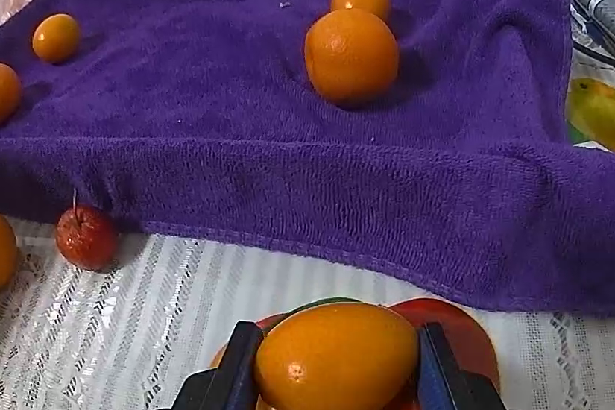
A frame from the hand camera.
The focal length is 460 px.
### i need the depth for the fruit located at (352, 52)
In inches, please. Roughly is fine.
7

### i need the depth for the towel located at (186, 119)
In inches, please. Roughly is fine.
8

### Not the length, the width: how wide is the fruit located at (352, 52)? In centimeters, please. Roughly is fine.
4

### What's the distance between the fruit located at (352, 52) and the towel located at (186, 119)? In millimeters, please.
80

